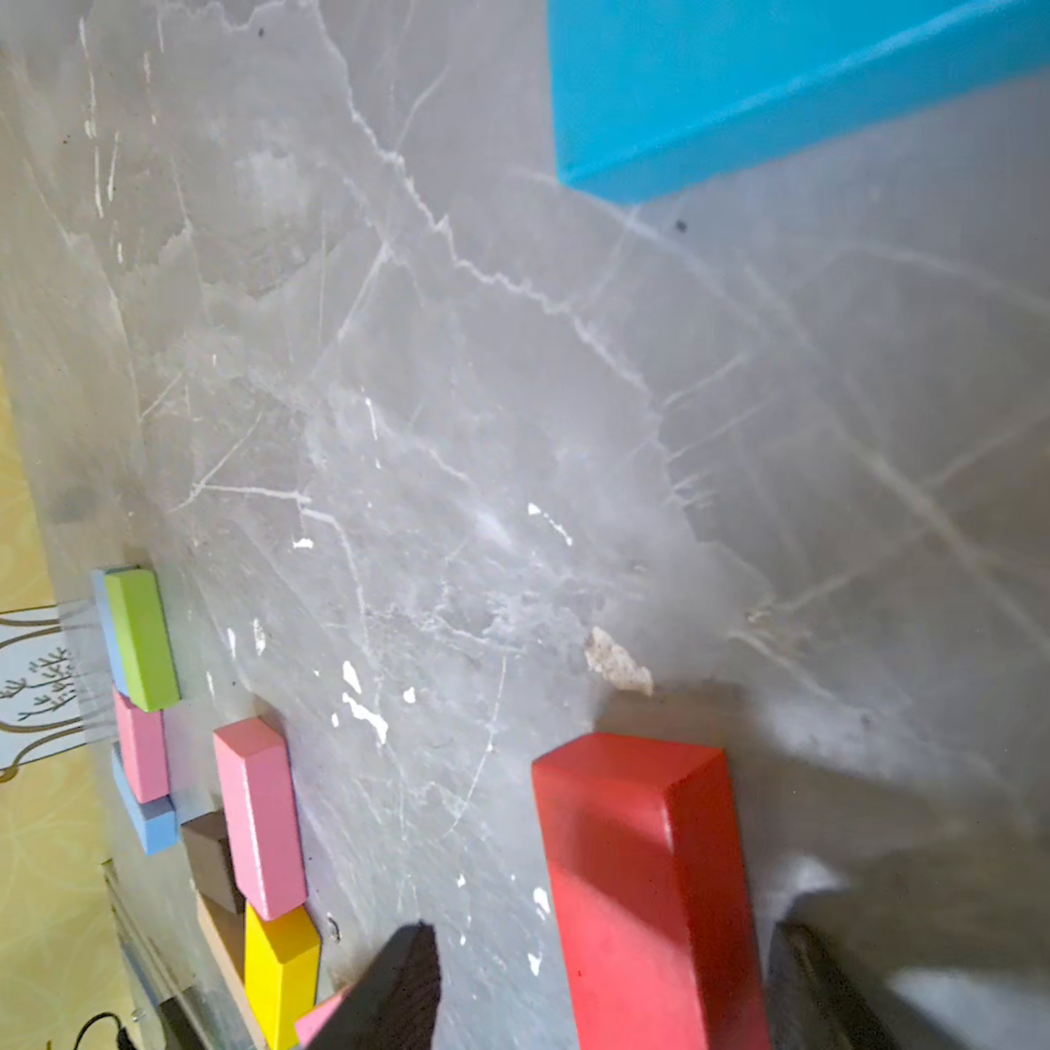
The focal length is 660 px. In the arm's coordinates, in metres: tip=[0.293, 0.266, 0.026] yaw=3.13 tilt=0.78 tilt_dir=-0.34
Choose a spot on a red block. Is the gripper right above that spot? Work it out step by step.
Red block: pixel (637, 840)
Spot straight below the gripper: (618, 942)
Gap right in the picture ≈ 0.004 m
Gap up in the picture ≈ 0.018 m
Picture right, in the arm's axes = (cos(yaw), sin(yaw)) = (cos(3.13), sin(3.13)) = (-1.000, 0.012)
Picture up, in the arm's axes = (-sin(yaw), cos(yaw)) = (-0.012, -1.000)
Move = gap right * picture right + gap up * picture up = 0.004 * (-1.000, 0.012) + 0.018 * (-0.012, -1.000) = (-0.004, -0.018) m
New position = tip + move = (0.293, 0.266) + (-0.004, -0.018) = (0.289, 0.248) m
Distance to move = sqrt((-0.004)^2 + (-0.018)^2) = 0.018 m
Lined up (within 0.02 m)? 0.018 < 0.02, so yes
